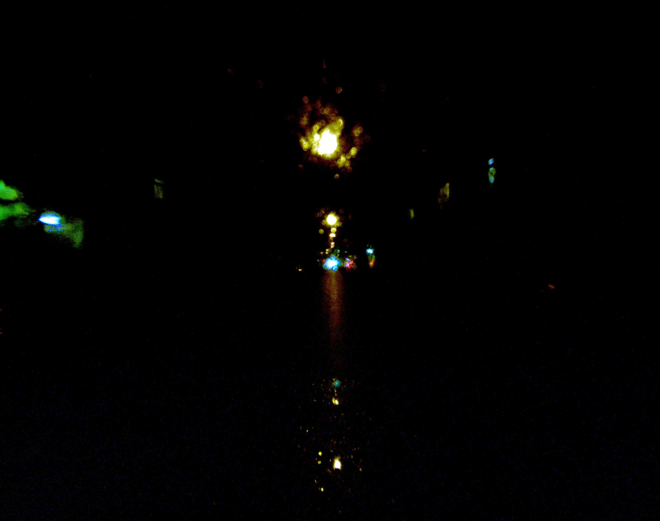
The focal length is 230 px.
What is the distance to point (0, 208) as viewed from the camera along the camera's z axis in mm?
8321

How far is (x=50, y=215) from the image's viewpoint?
390 inches

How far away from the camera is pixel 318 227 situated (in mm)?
56227

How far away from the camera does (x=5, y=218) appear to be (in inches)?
367

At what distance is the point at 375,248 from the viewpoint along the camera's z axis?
4408 centimetres

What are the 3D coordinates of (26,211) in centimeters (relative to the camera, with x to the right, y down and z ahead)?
(-1179, -200, 897)

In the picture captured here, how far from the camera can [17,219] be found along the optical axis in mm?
9358

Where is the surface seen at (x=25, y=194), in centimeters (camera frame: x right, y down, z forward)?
(-1182, -263, 897)

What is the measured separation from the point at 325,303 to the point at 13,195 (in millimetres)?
12239

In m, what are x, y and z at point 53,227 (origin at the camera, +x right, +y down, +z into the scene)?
(-14.48, -1.86, 12.10)

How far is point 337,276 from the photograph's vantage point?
83.8ft

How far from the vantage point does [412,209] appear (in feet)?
79.6

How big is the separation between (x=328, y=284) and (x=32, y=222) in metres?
14.4

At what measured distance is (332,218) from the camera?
39148 mm
